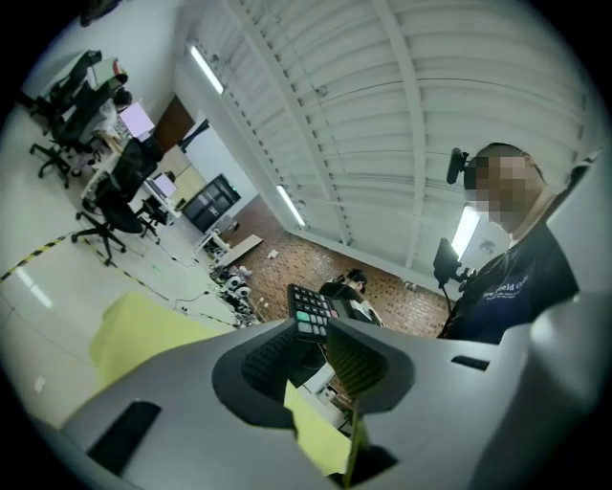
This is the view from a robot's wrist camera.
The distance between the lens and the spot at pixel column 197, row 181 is 13 ft.
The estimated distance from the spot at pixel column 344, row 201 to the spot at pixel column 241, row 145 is 9 ft.
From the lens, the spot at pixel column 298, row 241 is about 14 ft away.
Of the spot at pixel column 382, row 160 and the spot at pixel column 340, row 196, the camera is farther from the spot at pixel column 340, row 196.
